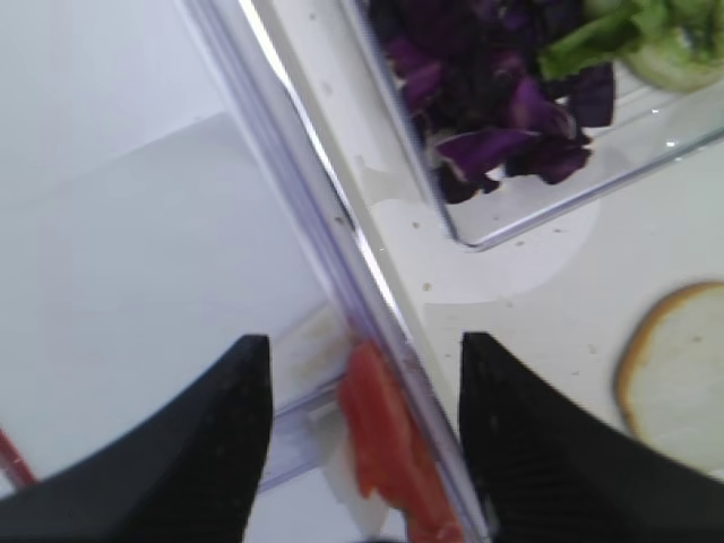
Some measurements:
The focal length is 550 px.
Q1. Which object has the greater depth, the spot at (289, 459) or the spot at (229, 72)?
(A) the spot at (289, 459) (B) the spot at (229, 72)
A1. (A) the spot at (289, 459)

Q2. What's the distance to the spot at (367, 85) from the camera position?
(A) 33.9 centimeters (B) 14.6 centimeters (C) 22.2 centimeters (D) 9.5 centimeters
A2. (C) 22.2 centimeters

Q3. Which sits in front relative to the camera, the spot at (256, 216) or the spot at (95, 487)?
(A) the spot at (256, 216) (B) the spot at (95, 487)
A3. (B) the spot at (95, 487)

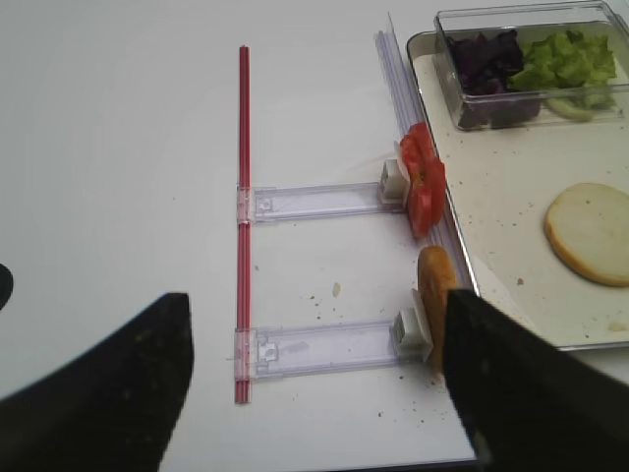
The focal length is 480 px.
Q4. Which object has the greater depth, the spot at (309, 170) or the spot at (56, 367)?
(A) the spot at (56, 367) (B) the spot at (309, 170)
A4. (B) the spot at (309, 170)

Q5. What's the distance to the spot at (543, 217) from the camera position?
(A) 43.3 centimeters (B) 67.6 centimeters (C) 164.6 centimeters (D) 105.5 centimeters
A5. (A) 43.3 centimeters

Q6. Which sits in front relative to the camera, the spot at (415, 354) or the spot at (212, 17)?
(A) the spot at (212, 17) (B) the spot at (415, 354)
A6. (B) the spot at (415, 354)

